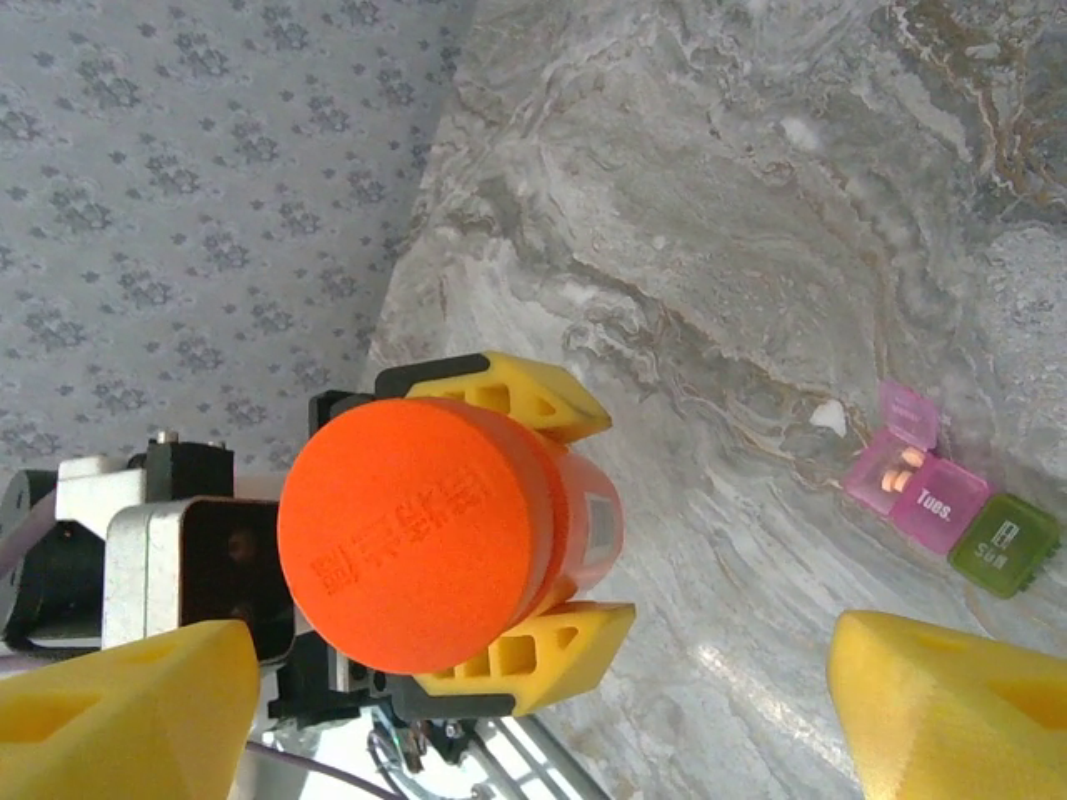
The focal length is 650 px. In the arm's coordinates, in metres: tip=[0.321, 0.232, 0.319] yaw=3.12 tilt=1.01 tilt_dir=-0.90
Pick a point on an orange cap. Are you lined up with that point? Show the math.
Orange cap: pixel (417, 512)
Where the gripper would land if lowered vertically: (996, 593)
Gap right in the image ≈ -0.027 m
Gap up in the image ≈ 0.021 m
Image right, in the arm's axes = (cos(yaw), sin(yaw)) = (cos(3.12), sin(3.12)) = (-1.000, 0.022)
Image up, in the arm's axes = (-sin(yaw), cos(yaw)) = (-0.022, -1.000)
Move = gap right * image right + gap up * image up = -0.027 * (-1.000, 0.022) + 0.021 * (-0.022, -1.000) = (0.027, -0.022) m
New position = tip + move = (0.321, 0.232) + (0.027, -0.022) = (0.348, 0.210) m
Distance to move = sqrt(0.027^2 + (-0.022)^2) = 0.035 m
Lined up (within 0.02 m)? 0.035 >= 0.02, so no
